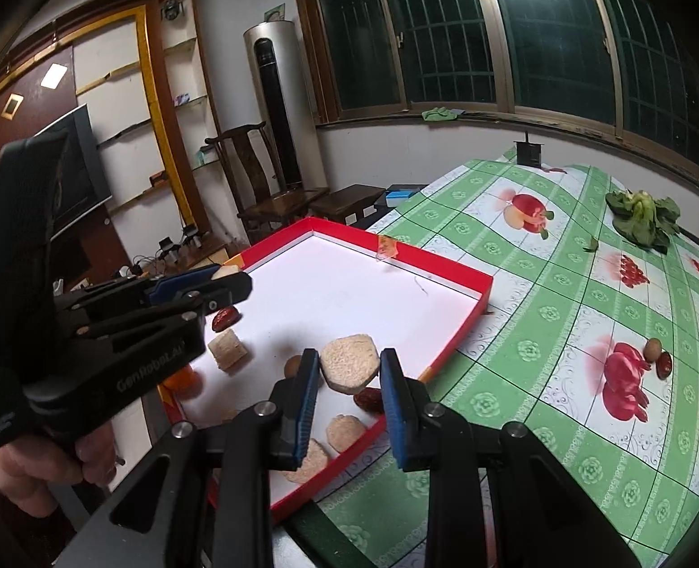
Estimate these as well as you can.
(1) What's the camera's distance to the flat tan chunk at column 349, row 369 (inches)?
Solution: Roughly 4.4 in.
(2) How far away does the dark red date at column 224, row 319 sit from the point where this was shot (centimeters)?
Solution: It's roughly 24.6 cm from the lens.
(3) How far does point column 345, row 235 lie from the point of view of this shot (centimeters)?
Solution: The depth is 33.4 cm.
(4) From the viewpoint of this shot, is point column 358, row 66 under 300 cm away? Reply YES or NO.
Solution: YES
